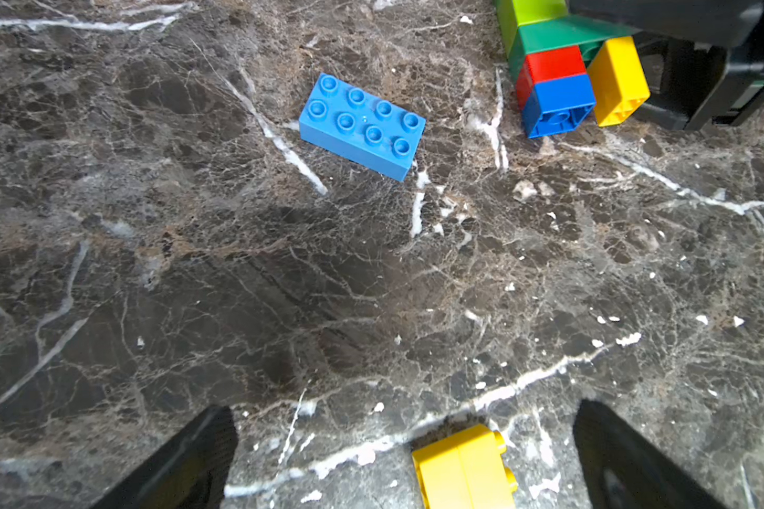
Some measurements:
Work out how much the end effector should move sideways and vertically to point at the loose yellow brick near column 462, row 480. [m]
0.029 meters right, 0.083 meters down

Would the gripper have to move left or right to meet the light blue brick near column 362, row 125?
left

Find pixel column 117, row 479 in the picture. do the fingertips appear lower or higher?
higher

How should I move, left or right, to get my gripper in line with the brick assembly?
right

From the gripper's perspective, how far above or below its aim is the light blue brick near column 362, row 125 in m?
0.044 meters up

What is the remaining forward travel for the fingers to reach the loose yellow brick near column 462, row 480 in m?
approx. 0.030 meters

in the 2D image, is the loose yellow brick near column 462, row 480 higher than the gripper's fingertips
no

